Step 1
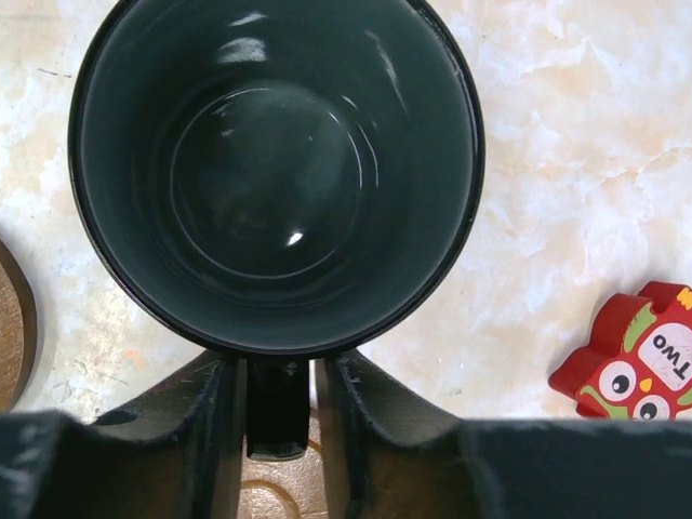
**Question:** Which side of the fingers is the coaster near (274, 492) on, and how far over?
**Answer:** left by 0.5 centimetres

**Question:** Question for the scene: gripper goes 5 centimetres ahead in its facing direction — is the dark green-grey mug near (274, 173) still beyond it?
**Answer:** no

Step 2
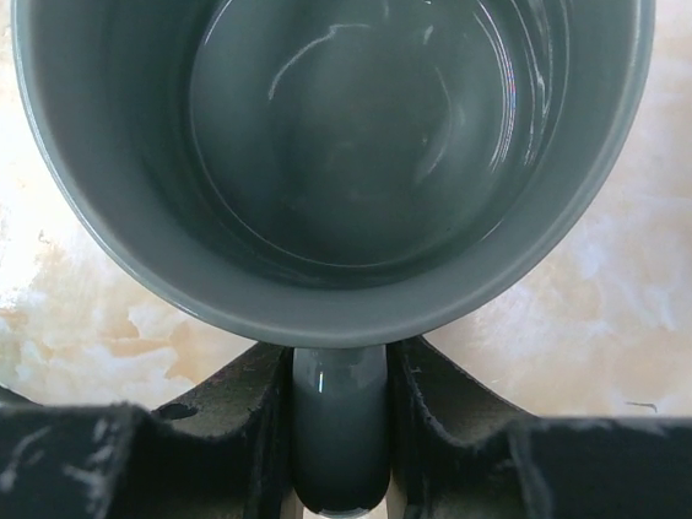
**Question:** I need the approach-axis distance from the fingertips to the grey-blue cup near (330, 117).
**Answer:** 5.2 centimetres

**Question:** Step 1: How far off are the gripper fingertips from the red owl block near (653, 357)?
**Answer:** 16.8 centimetres

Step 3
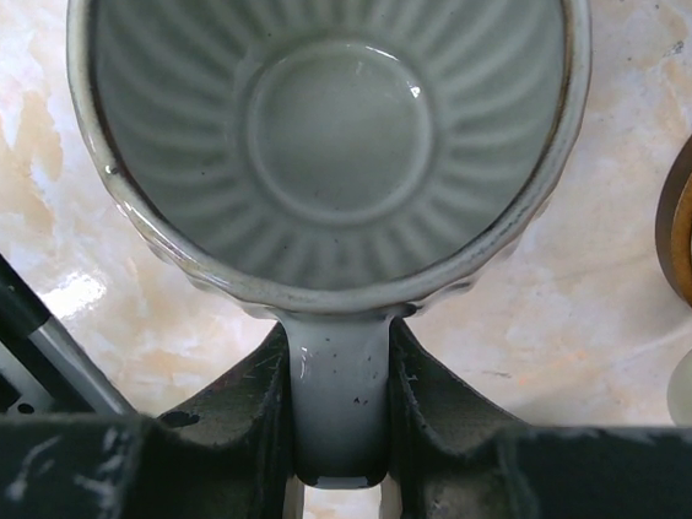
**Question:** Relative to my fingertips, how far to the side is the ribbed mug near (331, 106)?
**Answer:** left by 0.4 centimetres

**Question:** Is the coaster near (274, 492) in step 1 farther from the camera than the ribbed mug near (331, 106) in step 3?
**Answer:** yes

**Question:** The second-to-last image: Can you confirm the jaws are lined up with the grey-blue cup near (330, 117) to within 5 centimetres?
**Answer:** yes

